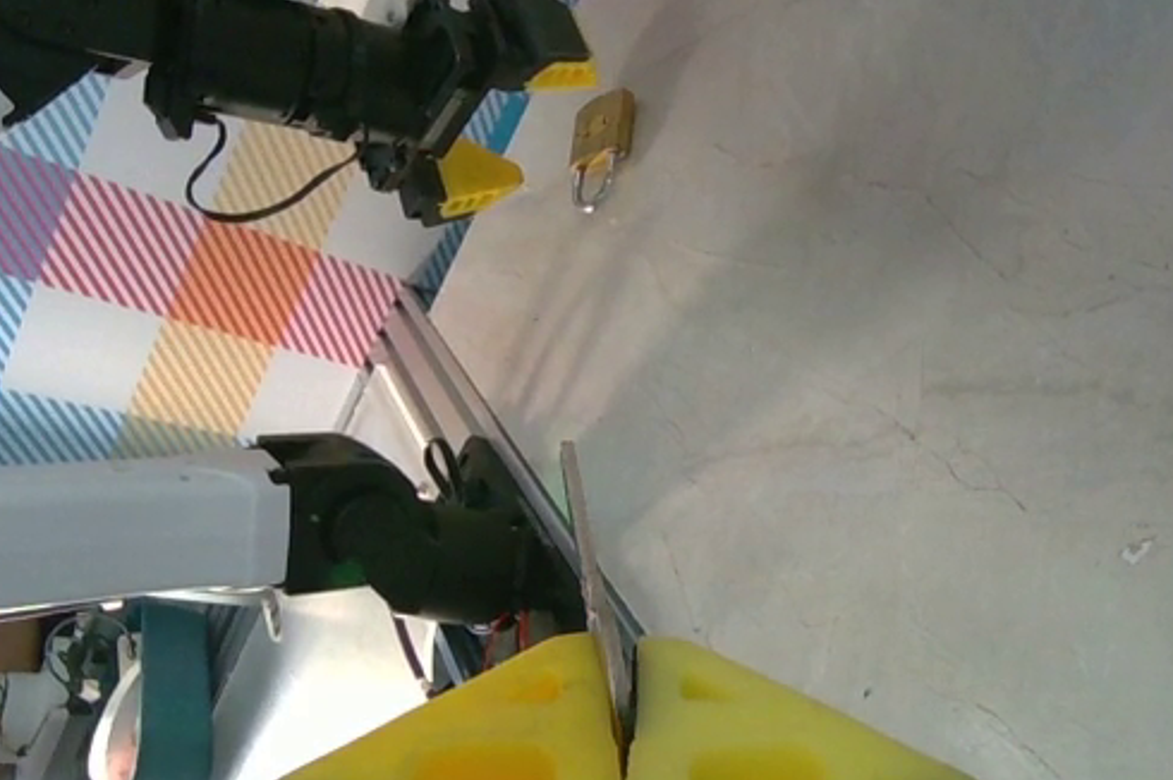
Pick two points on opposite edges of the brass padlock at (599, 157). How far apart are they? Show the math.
True size: about 7.0 cm
Endpoints: (593, 210), (608, 94)
Size in pixels = sqrt((608 - 593)^2 + (210 - 94)^2) = 117 px
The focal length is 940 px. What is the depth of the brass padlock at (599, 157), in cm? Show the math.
Depth = focal length * true size / size in pixels = 940 * 7.0 / 117 = 56.2 cm
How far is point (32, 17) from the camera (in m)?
0.34
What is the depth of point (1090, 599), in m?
0.29
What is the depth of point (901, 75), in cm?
40.6
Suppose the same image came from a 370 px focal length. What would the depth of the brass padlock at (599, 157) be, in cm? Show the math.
Depth = focal length * true size / size in pixels = 370 * 7.0 / 117 = 22.1 cm
